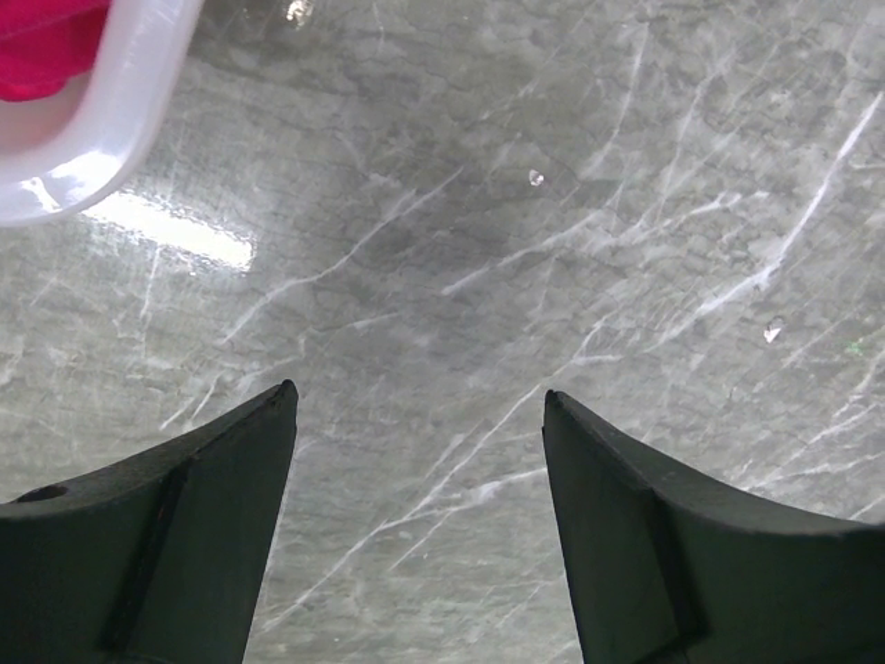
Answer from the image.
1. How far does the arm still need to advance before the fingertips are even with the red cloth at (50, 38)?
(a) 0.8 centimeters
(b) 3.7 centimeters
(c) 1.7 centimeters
b
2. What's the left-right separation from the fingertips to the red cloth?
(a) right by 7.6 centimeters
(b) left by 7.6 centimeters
b
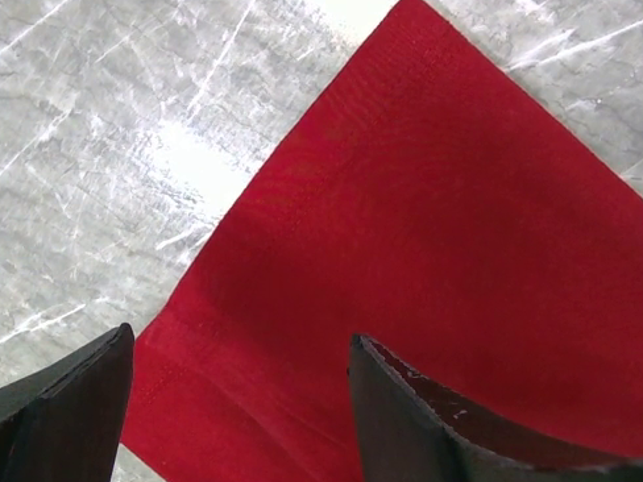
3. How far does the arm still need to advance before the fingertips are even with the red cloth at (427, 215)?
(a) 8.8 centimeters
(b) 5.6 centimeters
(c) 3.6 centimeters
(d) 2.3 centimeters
b
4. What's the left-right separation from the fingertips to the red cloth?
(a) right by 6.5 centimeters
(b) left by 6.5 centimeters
a
